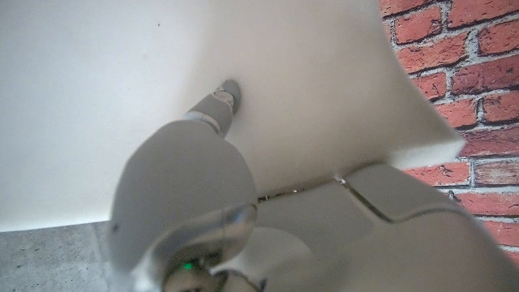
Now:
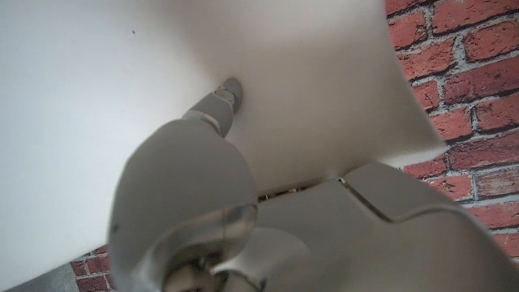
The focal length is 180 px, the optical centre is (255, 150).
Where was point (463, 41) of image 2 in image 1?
[477, 35]
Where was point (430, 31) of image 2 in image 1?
[444, 25]
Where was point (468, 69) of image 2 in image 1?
[479, 62]
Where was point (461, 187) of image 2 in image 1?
[459, 173]
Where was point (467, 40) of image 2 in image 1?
[482, 34]
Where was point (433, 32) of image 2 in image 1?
[448, 26]
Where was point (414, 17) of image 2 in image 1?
[430, 12]
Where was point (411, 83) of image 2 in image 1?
[420, 73]
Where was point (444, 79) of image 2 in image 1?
[453, 71]
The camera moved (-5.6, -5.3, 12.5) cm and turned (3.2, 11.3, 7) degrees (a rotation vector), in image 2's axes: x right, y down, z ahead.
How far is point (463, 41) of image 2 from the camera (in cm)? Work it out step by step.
In image 1: (477, 35)
Lens distortion: small, but non-square pixels can throw off triangulation
Estimated depth ≈ 36.8 cm
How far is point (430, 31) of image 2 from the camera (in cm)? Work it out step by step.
In image 1: (444, 25)
Lens distortion: small, but non-square pixels can throw off triangulation
Estimated depth ≈ 37.7 cm
